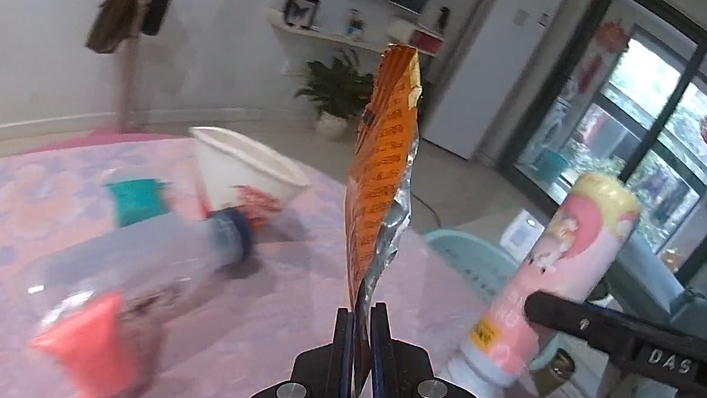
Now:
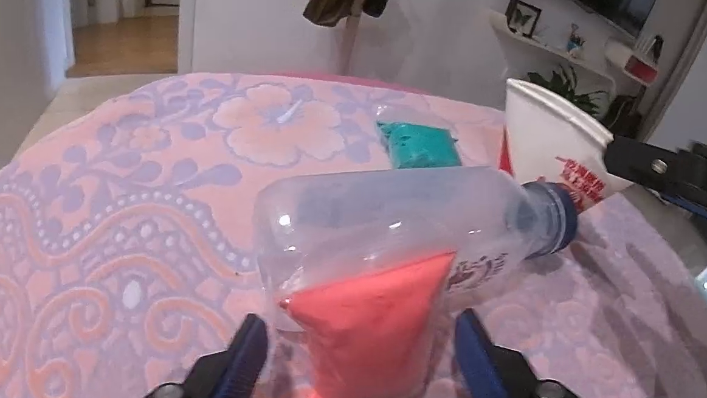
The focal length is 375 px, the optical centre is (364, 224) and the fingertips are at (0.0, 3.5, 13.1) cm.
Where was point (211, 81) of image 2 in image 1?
out of view
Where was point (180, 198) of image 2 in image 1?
out of view
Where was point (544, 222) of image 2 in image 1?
[220, 244]
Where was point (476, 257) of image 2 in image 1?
[151, 288]
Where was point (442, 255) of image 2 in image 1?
[111, 296]
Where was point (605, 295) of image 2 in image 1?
[308, 282]
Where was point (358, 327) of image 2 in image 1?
[73, 353]
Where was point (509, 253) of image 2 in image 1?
[189, 275]
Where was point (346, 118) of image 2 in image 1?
[87, 182]
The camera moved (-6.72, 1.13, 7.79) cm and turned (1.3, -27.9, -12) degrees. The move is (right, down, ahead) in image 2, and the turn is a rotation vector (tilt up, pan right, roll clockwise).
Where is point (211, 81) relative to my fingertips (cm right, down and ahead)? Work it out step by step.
Match in image 1: out of view, so can't triangulate
Depth by eye ≈ 25.5 cm
Right of the camera ≈ -11.7 cm
Down from the camera ≈ -11.0 cm
From the fingertips = (right, down, depth) − fingertips = (-11.7, -11.0, 25.5) − (0.0, 3.5, 13.1) = (-11.7, -14.5, 12.4) cm
If I closed now, would that point be between the fingertips? no
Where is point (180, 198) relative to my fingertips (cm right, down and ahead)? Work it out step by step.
Match in image 1: out of view, so can't triangulate
Depth by eye ≈ 17.7 cm
Right of the camera ≈ -9.5 cm
Down from the camera ≈ -1.4 cm
From the fingertips = (right, down, depth) − fingertips = (-9.5, -1.4, 17.7) − (0.0, 3.5, 13.1) = (-9.5, -4.9, 4.6) cm
If I closed now, would that point be between the fingertips? no
